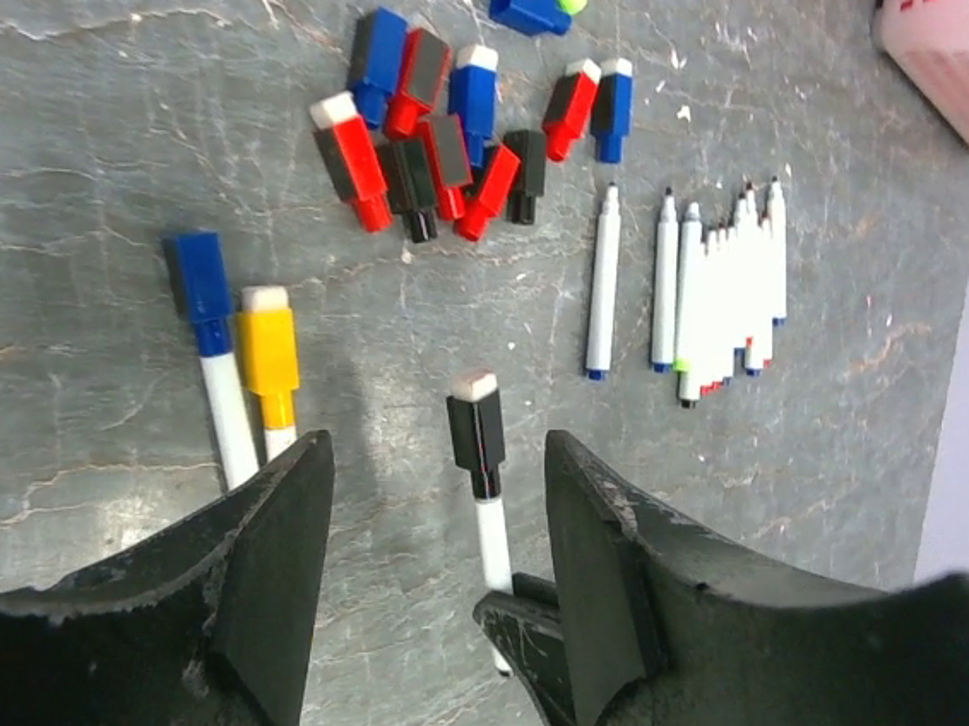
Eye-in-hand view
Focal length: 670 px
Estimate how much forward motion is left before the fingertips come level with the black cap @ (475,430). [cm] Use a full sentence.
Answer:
Measured along the approach axis, the fingertips are short of the black cap @ (475,430) by 2.9 centimetres.
